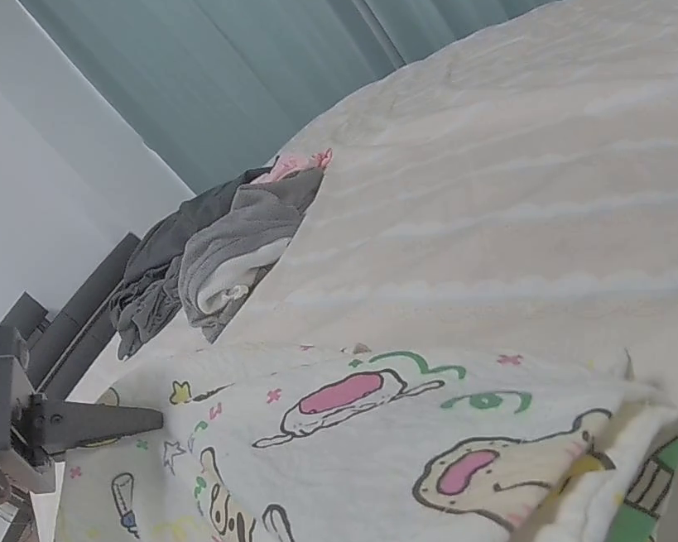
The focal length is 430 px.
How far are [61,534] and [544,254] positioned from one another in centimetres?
32.3

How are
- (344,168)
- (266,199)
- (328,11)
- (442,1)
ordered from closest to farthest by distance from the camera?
1. (266,199)
2. (344,168)
3. (442,1)
4. (328,11)

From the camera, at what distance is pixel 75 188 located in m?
2.317

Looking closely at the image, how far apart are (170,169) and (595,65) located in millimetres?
2627

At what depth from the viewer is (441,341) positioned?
0.247 m

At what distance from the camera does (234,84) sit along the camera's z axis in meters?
1.996

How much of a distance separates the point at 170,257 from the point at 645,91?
799 mm

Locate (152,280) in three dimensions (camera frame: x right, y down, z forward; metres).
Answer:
(-0.369, 0.008, 0.836)

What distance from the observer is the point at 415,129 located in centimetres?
62.0

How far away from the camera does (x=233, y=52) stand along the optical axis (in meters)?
1.872

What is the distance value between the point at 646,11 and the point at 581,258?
1.923ft

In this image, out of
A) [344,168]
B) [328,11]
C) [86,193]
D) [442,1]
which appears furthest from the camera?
[86,193]

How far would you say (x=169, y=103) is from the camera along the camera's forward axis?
2.245 m

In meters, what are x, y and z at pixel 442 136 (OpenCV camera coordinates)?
(0.125, -0.171, 0.531)

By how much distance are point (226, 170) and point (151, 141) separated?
1.752ft

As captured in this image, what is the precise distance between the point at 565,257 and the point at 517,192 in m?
0.101

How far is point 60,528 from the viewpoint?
0.613ft

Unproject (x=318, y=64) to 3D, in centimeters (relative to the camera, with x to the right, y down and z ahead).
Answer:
(-9.7, -84.9, 174.2)

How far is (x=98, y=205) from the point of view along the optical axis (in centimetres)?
239.1

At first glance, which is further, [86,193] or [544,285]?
[86,193]

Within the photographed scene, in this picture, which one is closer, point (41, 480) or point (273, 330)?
point (41, 480)

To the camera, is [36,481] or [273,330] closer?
[36,481]

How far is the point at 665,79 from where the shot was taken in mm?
312
